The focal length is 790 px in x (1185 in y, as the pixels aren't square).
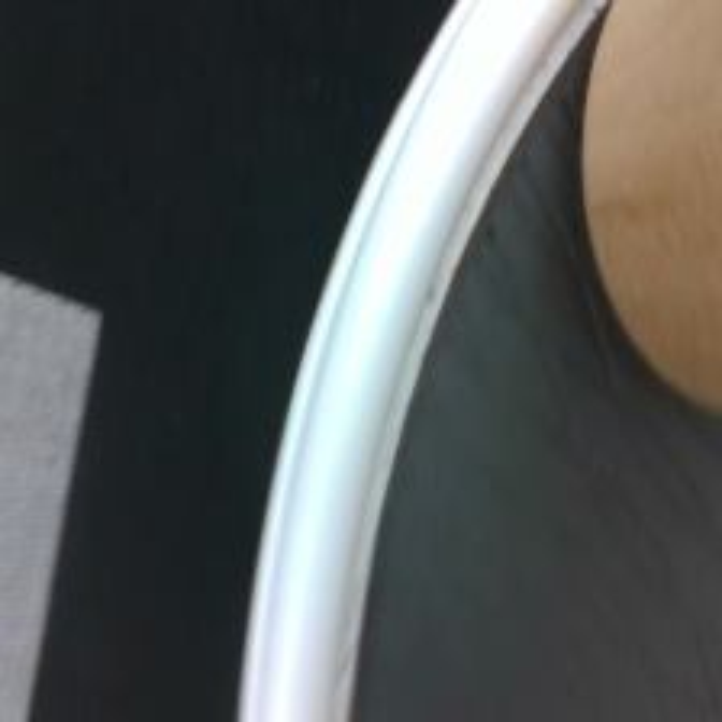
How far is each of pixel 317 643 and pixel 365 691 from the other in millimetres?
12

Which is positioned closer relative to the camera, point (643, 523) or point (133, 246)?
point (643, 523)

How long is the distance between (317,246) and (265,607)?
187mm

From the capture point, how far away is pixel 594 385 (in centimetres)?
14.4

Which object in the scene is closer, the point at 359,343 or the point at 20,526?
the point at 359,343

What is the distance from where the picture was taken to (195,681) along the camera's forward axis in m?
0.308

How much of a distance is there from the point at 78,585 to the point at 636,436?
23.0cm

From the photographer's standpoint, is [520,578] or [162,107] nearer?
[520,578]

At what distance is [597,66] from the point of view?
12.6 cm

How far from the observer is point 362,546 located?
0.446ft

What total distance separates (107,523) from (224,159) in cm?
10.4

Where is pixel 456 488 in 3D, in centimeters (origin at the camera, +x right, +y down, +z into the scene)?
(1.5, 1.5, 14.1)

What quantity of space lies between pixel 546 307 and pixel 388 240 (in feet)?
0.101

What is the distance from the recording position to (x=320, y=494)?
0.131 metres

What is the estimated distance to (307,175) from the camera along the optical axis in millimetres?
315

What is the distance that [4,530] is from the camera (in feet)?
0.989

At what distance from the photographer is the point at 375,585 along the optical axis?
0.139m

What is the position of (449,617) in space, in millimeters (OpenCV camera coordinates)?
(14, 30, 141)

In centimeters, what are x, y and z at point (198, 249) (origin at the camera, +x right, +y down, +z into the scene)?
(-6.8, -2.9, 31.0)

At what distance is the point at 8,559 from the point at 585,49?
253 mm

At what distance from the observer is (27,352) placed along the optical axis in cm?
30.3
